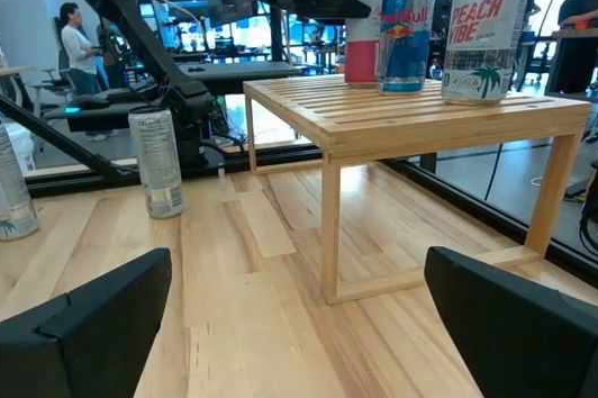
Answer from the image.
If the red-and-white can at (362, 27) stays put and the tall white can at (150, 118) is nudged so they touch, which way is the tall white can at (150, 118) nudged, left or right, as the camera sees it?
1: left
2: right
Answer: 2
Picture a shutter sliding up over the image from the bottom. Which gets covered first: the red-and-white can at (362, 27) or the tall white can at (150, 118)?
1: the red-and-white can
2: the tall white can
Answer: 2
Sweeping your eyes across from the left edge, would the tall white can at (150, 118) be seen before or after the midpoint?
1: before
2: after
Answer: 1
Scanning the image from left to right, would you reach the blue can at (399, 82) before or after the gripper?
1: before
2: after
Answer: 2
